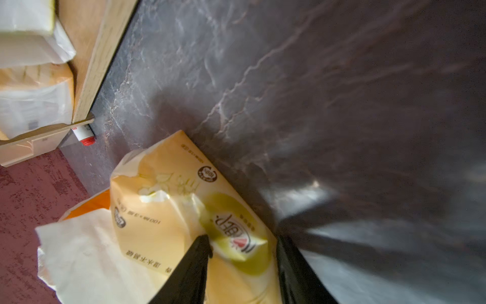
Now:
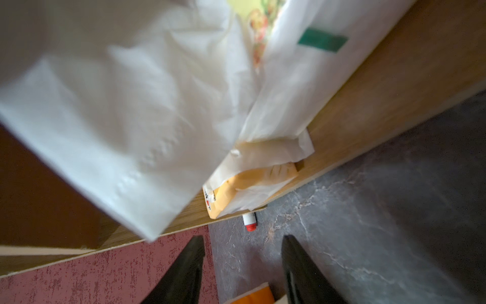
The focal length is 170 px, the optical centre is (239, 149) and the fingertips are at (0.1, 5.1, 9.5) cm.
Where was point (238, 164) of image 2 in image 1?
out of view
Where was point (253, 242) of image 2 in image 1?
[100, 155]
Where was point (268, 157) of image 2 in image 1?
[9, 56]
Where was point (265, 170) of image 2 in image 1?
[10, 73]
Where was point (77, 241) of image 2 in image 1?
out of view
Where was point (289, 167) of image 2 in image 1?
[55, 70]
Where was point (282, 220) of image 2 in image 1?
[108, 127]
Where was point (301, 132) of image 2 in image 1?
[52, 28]
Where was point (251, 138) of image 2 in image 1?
out of view
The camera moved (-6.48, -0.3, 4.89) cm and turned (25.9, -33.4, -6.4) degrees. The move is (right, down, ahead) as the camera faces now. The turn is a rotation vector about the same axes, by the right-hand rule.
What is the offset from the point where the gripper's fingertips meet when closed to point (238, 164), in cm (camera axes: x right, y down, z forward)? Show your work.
In image 1: out of view, so can't triangulate
Estimated depth ≈ 9.5 cm
Right of the camera = (x − centre x) × depth / focal length = (238 − 239) × 9.5 / 170 = -0.1 cm
Down from the camera = (y − centre y) × depth / focal length = (164 − 149) × 9.5 / 170 = 0.8 cm
From the fingertips = (right, down, depth) − fingertips = (-0.1, 0.8, 9.5) − (0.1, 5.1, 9.5) = (-0.2, -4.3, 0.0) cm
Would the fingertips close on that exact spot? no
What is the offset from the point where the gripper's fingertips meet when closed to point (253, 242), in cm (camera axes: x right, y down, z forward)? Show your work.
In image 1: (100, 155)
Lens distortion: small
Without the rotation = (100, 155) rotated by (-25.9, 33.4, 6.4) degrees = (213, 220)
Shift in x = 213 − 253 = -40 px
Pixels from centre = 213 − 239 = -26 px
Depth = (focal length × move right − pixels from centre × move ahead) / shift = (170 × (-6.48) − (-26) × 4.89) / (-40) = (-1101.6 − (-127.14)) / (-40) = -974.46 / (-40) = 24.4 cm
Right of the camera ≈ 1.9 cm
Down from the camera ≈ 12.6 cm
From the fingertips = (right, down, depth) − fingertips = (1.9, 12.6, 24.4) − (0.1, 5.1, 9.5) = (1.8, 7.5, 14.9) cm
Would the fingertips close on that exact spot? no
